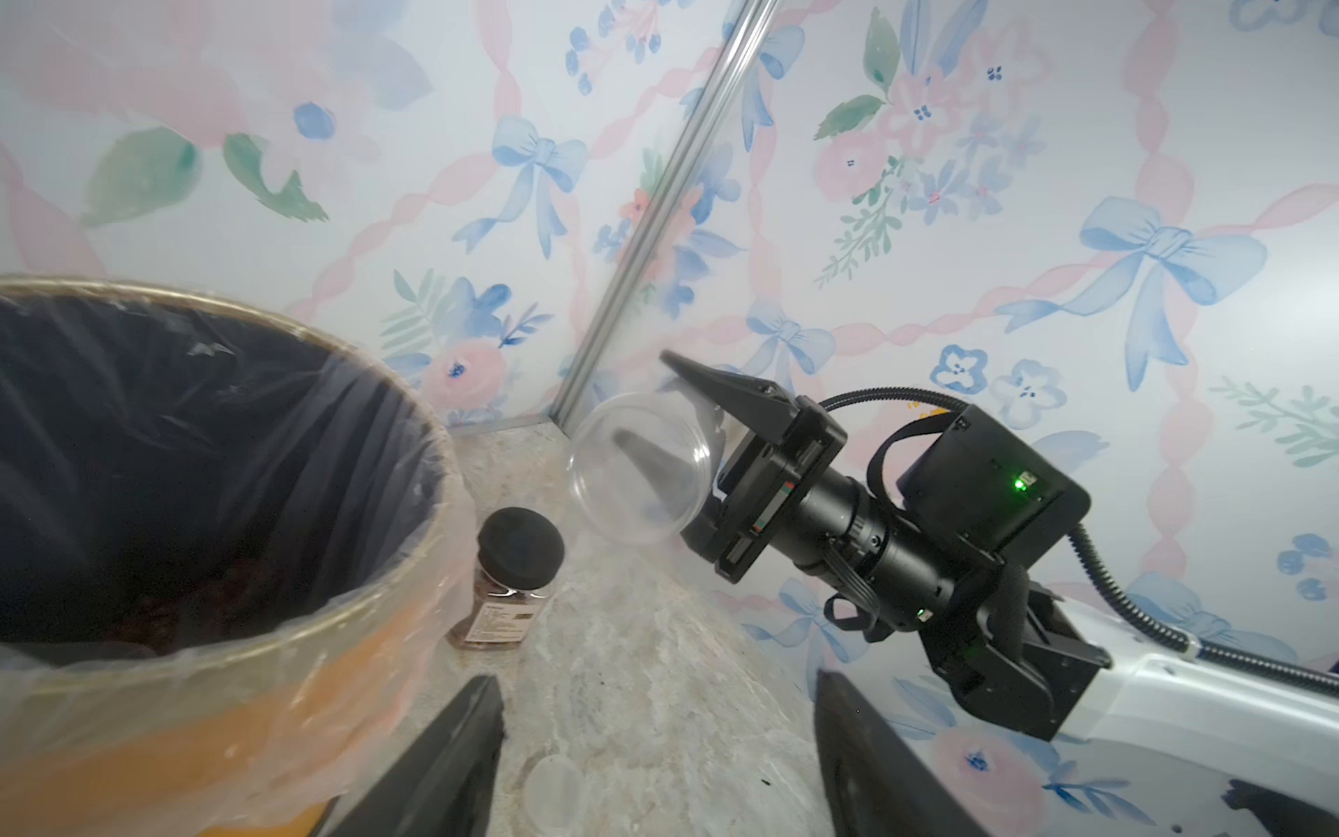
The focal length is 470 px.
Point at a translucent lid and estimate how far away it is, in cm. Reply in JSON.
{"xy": [555, 789], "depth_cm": 41.8}
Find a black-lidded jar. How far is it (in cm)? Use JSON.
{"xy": [512, 578], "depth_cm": 42.7}
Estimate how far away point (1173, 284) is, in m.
0.48
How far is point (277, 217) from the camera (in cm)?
41.6
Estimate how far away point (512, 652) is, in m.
0.49
